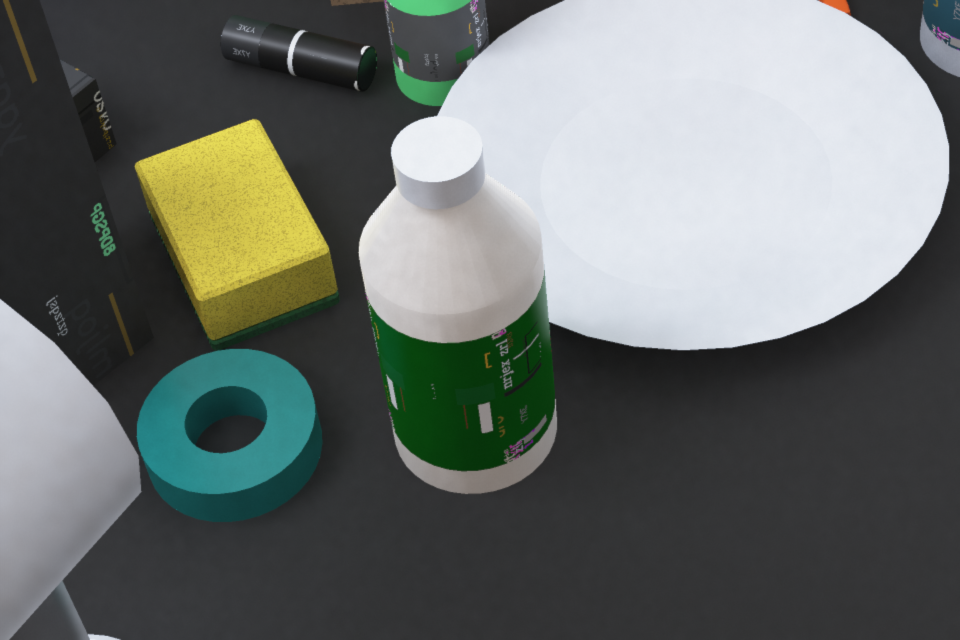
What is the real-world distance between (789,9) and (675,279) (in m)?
0.153

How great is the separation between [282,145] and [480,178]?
0.242 meters

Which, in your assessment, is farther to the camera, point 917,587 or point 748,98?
point 748,98

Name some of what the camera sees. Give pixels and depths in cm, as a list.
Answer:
- sponge [238,234]: 77.1 cm
- plate [708,163]: 81.6 cm

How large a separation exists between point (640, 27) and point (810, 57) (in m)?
0.077

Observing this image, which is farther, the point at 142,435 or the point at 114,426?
the point at 142,435

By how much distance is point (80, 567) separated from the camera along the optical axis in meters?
0.716

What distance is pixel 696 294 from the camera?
76.9 centimetres

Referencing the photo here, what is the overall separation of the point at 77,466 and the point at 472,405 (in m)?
0.219

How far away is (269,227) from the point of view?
772mm

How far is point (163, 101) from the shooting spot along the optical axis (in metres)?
0.875

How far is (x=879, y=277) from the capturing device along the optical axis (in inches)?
29.32

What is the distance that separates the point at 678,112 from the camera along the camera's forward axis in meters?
0.837

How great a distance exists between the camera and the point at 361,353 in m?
0.771

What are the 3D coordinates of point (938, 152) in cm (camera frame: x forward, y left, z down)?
(78.5, -18.9, -6.9)

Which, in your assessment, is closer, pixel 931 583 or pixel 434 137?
pixel 434 137

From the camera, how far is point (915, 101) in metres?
0.806

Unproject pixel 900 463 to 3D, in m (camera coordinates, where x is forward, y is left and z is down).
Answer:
(0.716, -0.158, 0.054)
